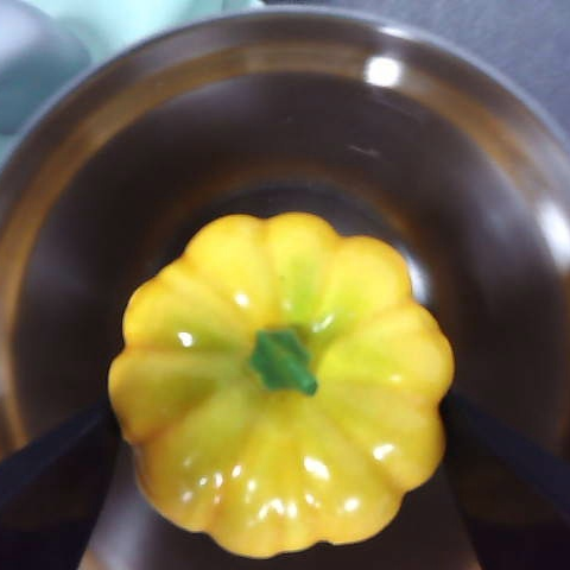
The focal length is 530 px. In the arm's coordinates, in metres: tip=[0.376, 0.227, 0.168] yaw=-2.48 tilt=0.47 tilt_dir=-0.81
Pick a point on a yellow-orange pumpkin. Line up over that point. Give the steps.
Yellow-orange pumpkin: at (280, 380)
Going straight down, the gripper lands at: (282, 411)
Offset right in the image ~ 0.000 m
Offset up in the image ~ 0.009 m
Image right, in the arm's axes = (cos(yaw), sin(yaw)) = (cos(-2.48), sin(-2.48)) = (-0.789, -0.614)
Image up, in the arm's axes = (-sin(yaw), cos(yaw)) = (0.614, -0.789)
Move = offset right * image right + offset up * image up = 0.000 * (-0.789, -0.614) + 0.009 * (0.614, -0.789) = (0.006, -0.007) m
New position = tip + move = (0.376, 0.227) + (0.006, -0.007) = (0.382, 0.220) m
Length of the move = sqrt(0.006**2 + (-0.007)**2) = 0.009 m
Lined up before moving (within 0.02 m)? 0.009 < 0.02, so yes
